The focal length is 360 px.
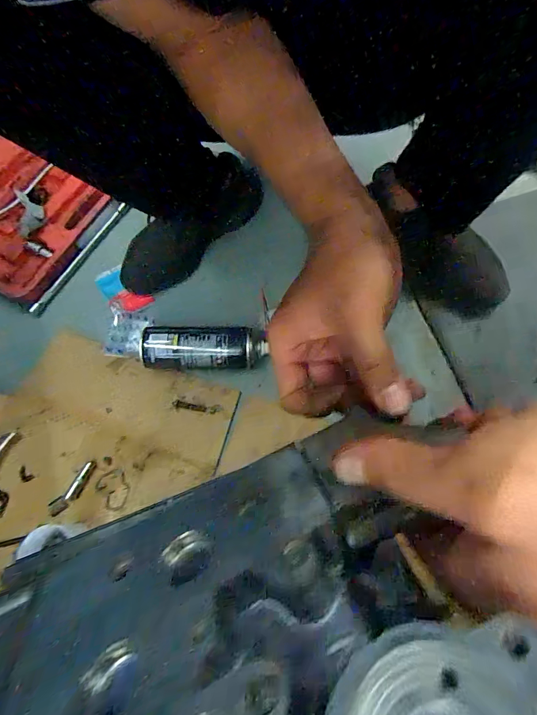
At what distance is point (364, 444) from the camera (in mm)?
160

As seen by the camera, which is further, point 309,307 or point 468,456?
point 309,307

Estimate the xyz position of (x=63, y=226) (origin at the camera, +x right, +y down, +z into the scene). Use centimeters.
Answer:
(-38.1, -24.4, 66.2)

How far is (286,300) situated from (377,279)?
0.062m

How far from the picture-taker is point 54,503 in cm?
51.5

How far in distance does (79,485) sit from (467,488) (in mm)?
517

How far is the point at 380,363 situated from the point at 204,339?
349mm

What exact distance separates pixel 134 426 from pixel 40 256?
0.367m

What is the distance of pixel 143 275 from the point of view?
23.17 inches

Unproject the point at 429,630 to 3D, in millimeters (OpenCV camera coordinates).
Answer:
(48, 80, 114)

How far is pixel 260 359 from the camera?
530 mm

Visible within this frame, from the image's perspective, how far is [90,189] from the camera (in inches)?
26.71

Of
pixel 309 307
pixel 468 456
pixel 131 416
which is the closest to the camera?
pixel 468 456

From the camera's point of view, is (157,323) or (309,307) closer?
(309,307)

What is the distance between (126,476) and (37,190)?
566mm

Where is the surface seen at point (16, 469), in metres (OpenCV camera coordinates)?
(-0.354, 0.155, 0.530)

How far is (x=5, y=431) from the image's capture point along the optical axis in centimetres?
53.6

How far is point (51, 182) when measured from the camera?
2.245 feet

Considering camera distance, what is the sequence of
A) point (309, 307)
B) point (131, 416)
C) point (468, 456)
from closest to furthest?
point (468, 456)
point (309, 307)
point (131, 416)

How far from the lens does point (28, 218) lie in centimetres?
66.9

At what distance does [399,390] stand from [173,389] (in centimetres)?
40.2

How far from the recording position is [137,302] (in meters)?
0.591
